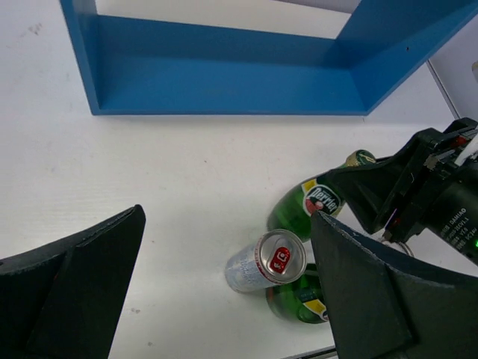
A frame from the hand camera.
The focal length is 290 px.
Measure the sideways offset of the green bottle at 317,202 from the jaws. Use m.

0.093 to the right

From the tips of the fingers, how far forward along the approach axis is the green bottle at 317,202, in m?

0.107

